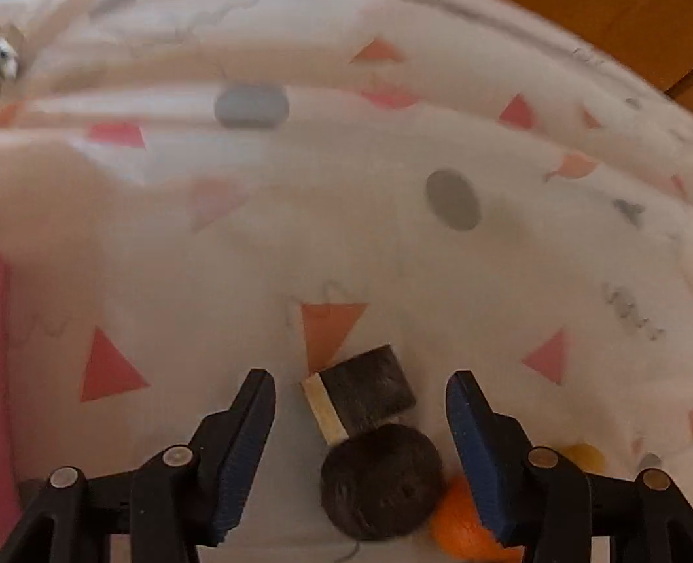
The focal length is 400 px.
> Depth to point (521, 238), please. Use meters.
0.180 meters
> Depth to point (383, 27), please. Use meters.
0.195 meters
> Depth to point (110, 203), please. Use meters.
0.132 meters
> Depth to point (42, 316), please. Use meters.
0.115 meters
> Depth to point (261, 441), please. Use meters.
0.099 meters
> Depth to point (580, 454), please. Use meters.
0.144 meters
